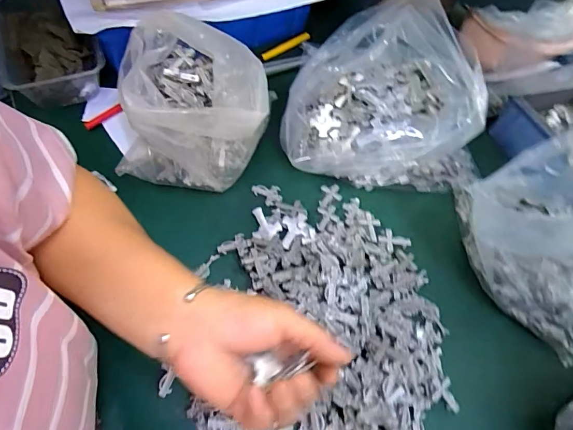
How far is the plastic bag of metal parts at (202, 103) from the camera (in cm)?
42.5
